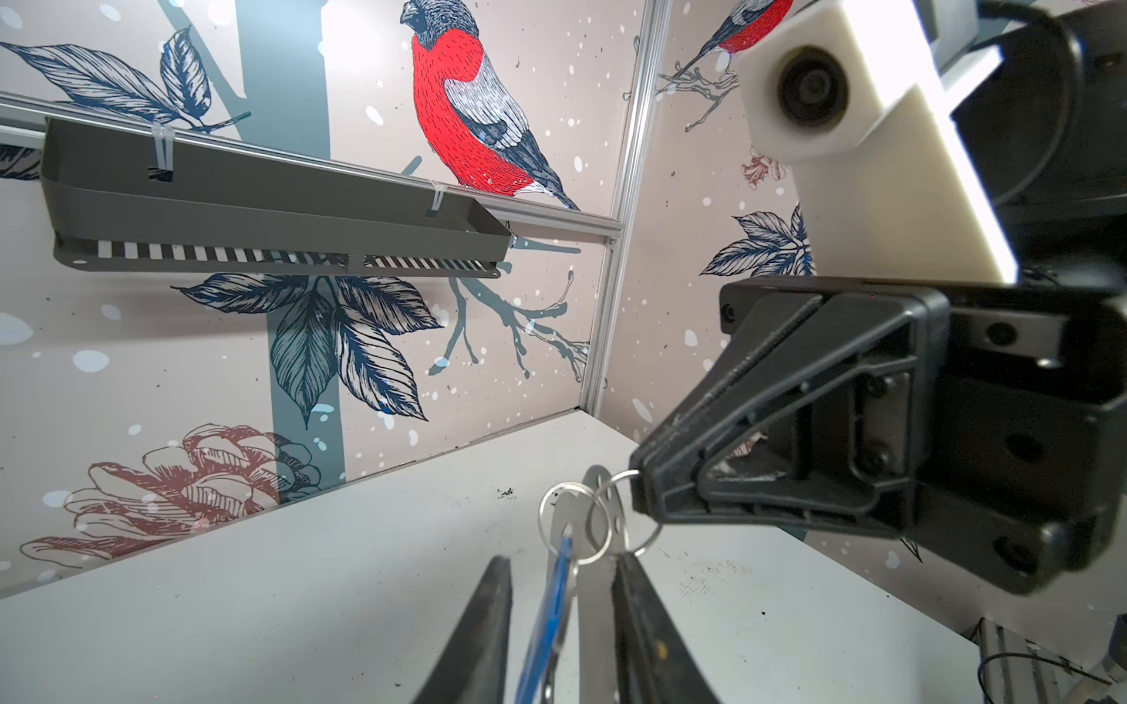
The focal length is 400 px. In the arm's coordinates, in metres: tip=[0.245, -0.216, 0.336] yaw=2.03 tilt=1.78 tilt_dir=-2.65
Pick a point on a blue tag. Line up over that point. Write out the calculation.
Blue tag: at (551, 609)
Spot straight below the gripper: (554, 594)
Offset right in the picture ≈ 0.000 m
Offset up in the picture ≈ -0.002 m
Picture right, in the arm's axes = (cos(yaw), sin(yaw)) = (cos(2.03), sin(2.03)) = (-0.443, 0.896)
Picture up, in the arm's axes = (-sin(yaw), cos(yaw)) = (-0.896, -0.443)
Move = offset right × picture right + offset up × picture up = 0.000 × (-0.443, 0.896) + (-0.002) × (-0.896, -0.443) = (0.002, 0.001) m
Goal = tip + move = (0.245, -0.216) + (0.002, 0.001) = (0.247, -0.215) m
Distance to move = √(0.002² + 0.001²) = 0.002 m
Lined up to begin with (within 0.02 m)? 0.002 < 0.02, so yes
